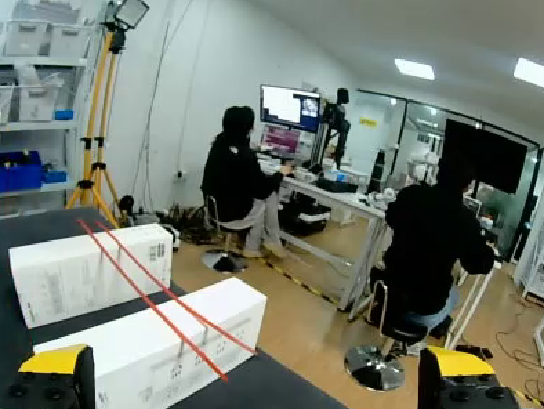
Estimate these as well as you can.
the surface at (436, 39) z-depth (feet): 9
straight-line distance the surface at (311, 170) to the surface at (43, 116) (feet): 6
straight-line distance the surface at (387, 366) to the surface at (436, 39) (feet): 11
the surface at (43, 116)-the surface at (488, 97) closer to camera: surface at (43, 116)
